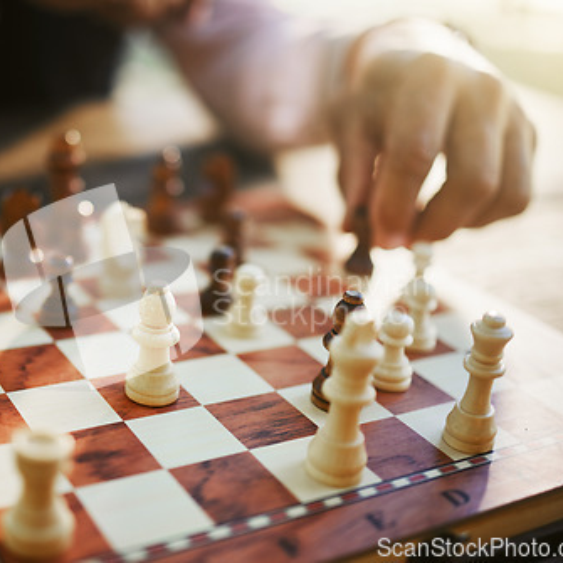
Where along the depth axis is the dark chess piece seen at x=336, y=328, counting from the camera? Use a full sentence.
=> The z-distance from the camera to the dark chess piece seen at x=336, y=328 is 19.7 inches.
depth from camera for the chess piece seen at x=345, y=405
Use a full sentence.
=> As far as I can tell, the chess piece seen at x=345, y=405 is 17.5 inches from the camera.
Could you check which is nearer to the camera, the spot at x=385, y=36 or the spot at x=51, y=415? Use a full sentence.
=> The nearer to the camera, of the spot at x=385, y=36 and the spot at x=51, y=415, is the spot at x=51, y=415.
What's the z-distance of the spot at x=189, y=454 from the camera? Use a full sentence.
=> The camera sees the spot at x=189, y=454 at a depth of 18.1 inches.
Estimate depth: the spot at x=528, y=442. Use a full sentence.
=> From the lens, the spot at x=528, y=442 is about 19.0 inches away.
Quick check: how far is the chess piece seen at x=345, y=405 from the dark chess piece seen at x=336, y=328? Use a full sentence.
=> The dark chess piece seen at x=336, y=328 lies at a distance from the chess piece seen at x=345, y=405 of about 2.4 inches.
